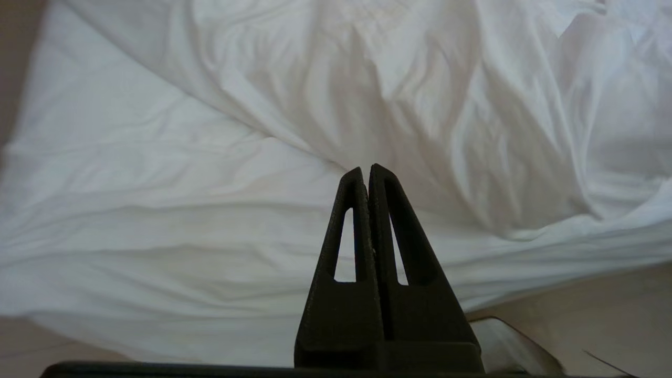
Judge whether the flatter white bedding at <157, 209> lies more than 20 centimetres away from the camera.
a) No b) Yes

b

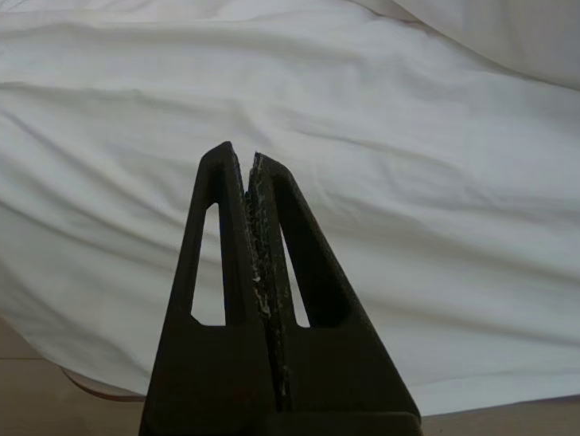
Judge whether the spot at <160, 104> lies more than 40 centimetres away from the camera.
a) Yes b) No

b

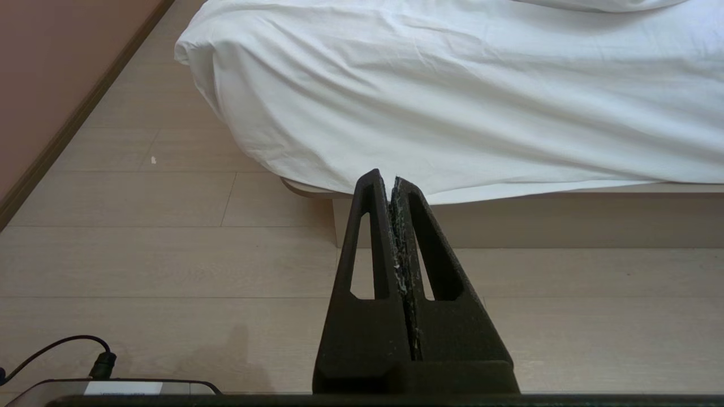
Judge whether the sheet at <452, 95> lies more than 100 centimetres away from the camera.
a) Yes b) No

b

